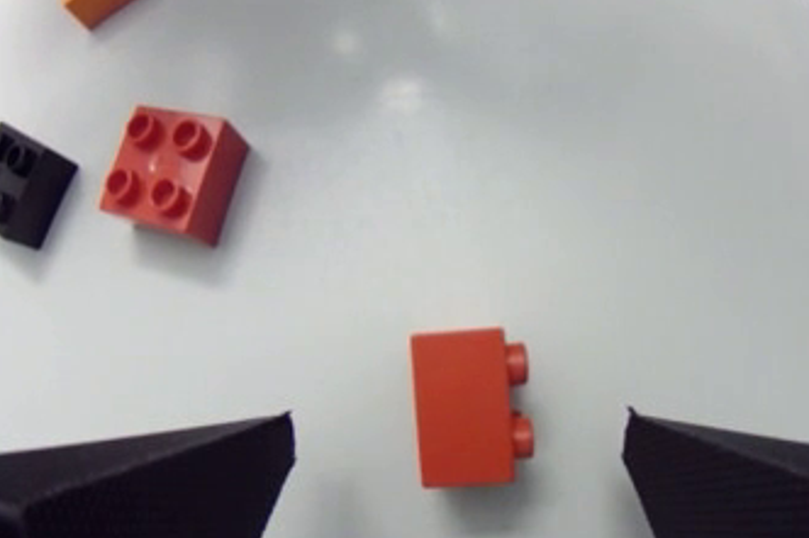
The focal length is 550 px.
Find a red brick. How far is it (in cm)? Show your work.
Location: (466, 405)
Opposite edges: (466, 328), (478, 486)
Size in the image = sqrt((478 - 466)^2 + (486 - 328)^2) = 158 px
Actual size: about 3.2 cm
Depth = focal length * actual size / size in the image = 550 * 3.2 / 158 = 11.1 cm
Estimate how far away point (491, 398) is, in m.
0.108
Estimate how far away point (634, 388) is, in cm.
13.9
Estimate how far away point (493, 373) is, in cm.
10.8
